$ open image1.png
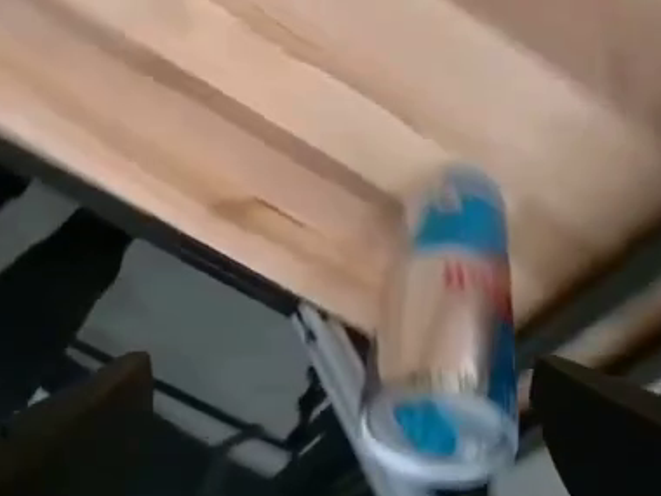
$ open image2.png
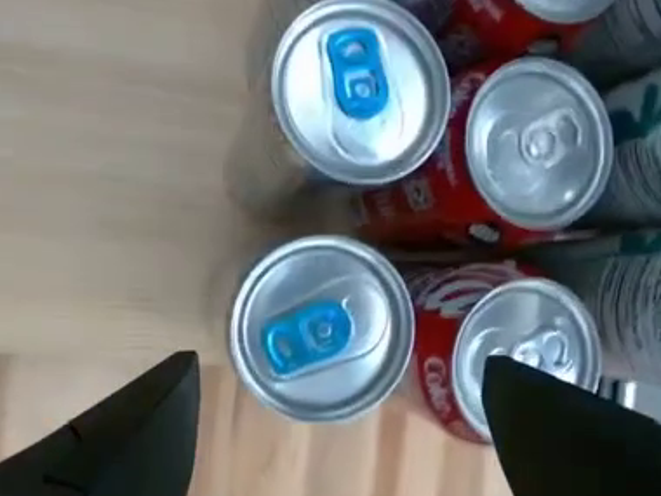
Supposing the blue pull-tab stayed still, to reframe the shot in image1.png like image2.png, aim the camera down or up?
Down
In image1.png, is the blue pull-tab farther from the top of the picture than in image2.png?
Yes
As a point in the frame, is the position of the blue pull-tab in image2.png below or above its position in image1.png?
Above
